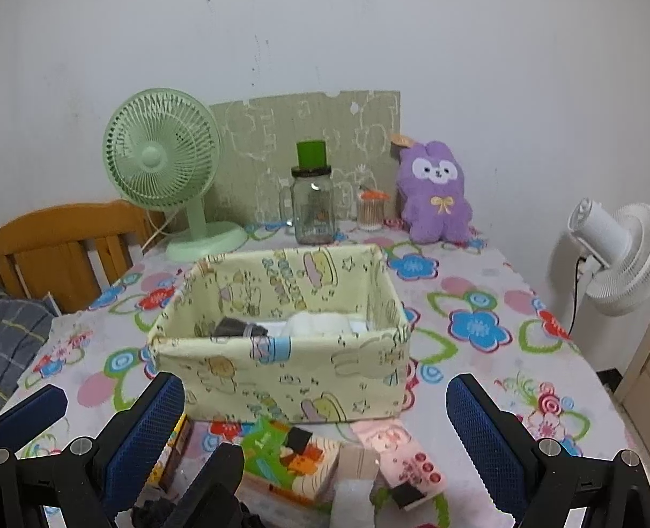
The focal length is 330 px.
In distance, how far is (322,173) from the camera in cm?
55.7

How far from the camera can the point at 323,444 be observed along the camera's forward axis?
0.218 m

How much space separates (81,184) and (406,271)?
833 millimetres

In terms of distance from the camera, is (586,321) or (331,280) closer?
(331,280)

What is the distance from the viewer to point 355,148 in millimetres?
669

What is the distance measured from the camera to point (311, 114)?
0.641 metres

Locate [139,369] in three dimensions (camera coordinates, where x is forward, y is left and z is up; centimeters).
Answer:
(32.5, 21.4, -11.9)

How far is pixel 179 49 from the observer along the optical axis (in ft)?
1.856

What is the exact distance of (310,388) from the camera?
0.763 ft

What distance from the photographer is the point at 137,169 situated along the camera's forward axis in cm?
46.1

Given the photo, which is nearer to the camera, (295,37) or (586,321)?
(295,37)

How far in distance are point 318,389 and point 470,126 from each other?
646mm

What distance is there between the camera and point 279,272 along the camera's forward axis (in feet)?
1.162

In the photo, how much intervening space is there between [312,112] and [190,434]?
617 millimetres

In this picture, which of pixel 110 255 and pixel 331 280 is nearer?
pixel 331 280

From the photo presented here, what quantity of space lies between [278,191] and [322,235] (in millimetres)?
189

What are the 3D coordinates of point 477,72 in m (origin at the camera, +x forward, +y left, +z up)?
(0.573, -0.329, 0.418)

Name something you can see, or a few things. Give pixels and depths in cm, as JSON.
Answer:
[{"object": "fabric box", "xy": [282, 345], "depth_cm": 21.2}]
